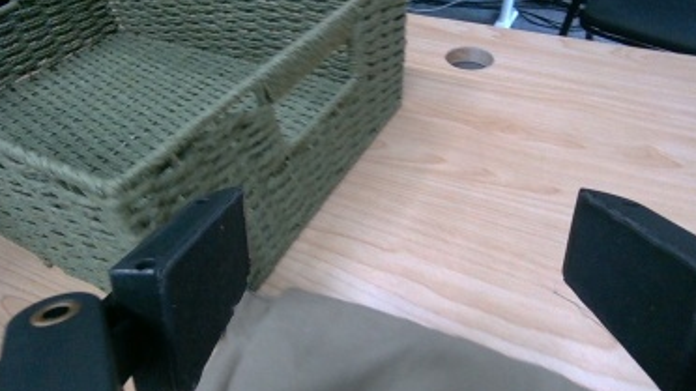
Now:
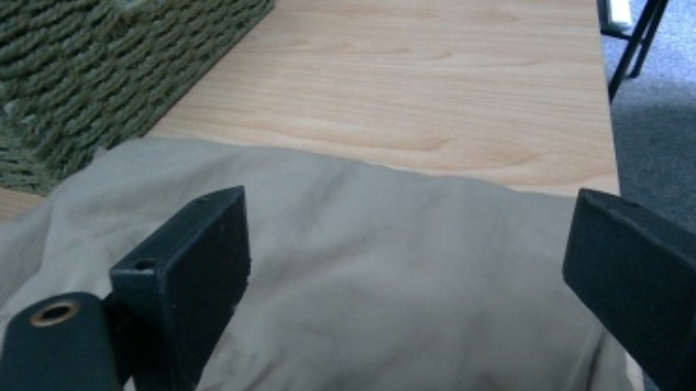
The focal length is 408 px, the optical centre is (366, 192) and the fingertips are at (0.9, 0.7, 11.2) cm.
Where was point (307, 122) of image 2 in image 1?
[457, 278]
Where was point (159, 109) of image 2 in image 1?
[294, 233]
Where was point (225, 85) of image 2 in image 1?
[359, 206]
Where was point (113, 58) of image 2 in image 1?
[269, 196]
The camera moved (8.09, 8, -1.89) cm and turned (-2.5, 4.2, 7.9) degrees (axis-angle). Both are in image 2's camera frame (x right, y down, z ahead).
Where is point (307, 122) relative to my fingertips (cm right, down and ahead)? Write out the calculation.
In image 1: (457, 278)
Lens distortion: small
With the camera's turn undone = (457, 278) rotated by (2.5, -4.2, -7.9) degrees = (435, 248)
Parallax in x = 435 - 307 = 128 px
Pixels from centre = 435 - 366 = 69 px
Depth = (focal length * move right - pixels from centre * move ahead) / parallax = (408 * 8.09 - 69 * (-1.89)) / 128 = (3300.72 - (-130.41)) / 128 = 3431.13 / 128 = 26.8 cm
Right of the camera = (x - centre x) * depth / focal length = (307 - 366) * 26.8 / 408 = -3.9 cm
Down from the camera = (y - centre y) * depth / focal length = (122 - 192) * 26.8 / 408 = -4.6 cm
From the fingertips = (right, down, depth) - fingertips = (-3.9, -4.6, 26.8) - (0.9, 0.7, 11.2) = (-4.8, -5.3, 15.6) cm
Between the fingers? no
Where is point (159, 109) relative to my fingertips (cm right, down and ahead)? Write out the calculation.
In image 1: (294, 233)
Lens distortion: small
With the camera's turn undone = (294, 233) rotated by (2.5, -4.2, -7.9) degrees = (268, 227)
Parallax in y = 227 - 109 = 118 px
Pixels from centre = 227 - 192 = 35 px
Depth = (focal length * move down - pixels from centre * move ahead) / parallax = (408 * 8 - 35 * (-1.89)) / 118 = (3264 - (-66.15)) / 118 = 3330.15 / 118 = 28.2 cm
Right of the camera = (x - centre x) * depth / focal length = (159 - 366) * 28.2 / 408 = -14.3 cm
Down from the camera = (y - centre y) * depth / focal length = (109 - 192) * 28.2 / 408 = -5.7 cm
From the fingertips = (right, down, depth) - fingertips = (-14.3, -5.7, 28.2) - (0.9, 0.7, 11.2) = (-15.2, -6.4, 17.0) cm
Between the fingers? no
